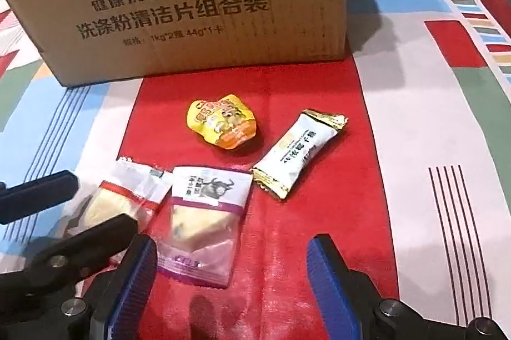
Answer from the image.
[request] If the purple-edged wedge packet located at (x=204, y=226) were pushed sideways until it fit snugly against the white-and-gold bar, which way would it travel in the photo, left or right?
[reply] right
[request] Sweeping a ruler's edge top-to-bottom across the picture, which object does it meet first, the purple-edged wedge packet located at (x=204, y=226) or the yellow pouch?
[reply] the yellow pouch
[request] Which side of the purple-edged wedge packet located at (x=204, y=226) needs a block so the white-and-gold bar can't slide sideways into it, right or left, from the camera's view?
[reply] right
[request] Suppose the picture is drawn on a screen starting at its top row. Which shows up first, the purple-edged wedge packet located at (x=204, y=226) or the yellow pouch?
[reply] the yellow pouch
